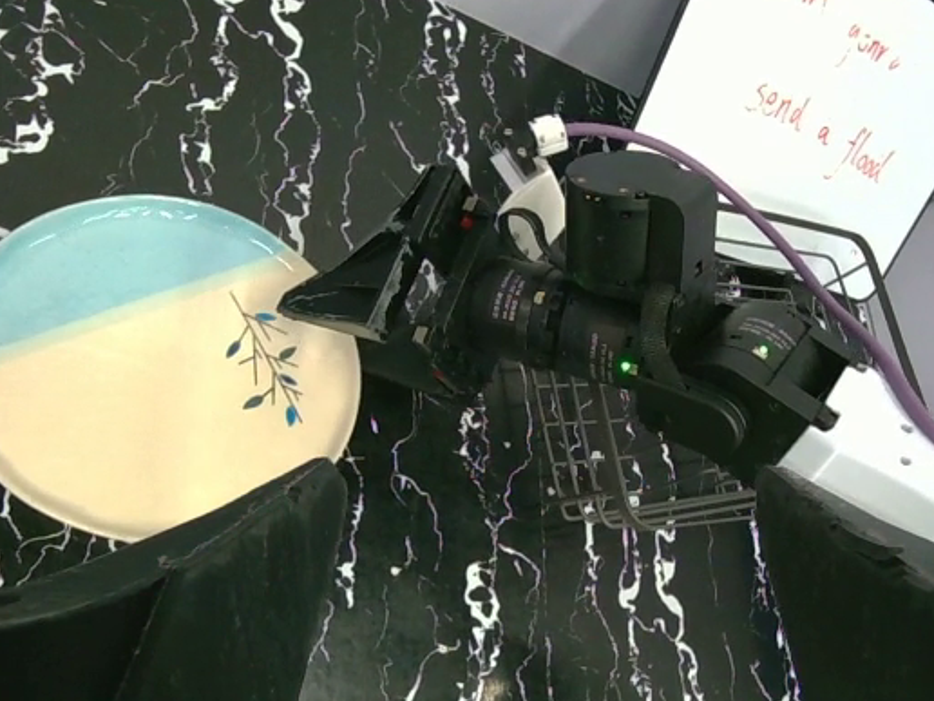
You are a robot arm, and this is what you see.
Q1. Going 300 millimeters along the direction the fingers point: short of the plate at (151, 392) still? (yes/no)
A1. no

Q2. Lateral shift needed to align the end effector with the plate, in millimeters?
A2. 229 millimeters left

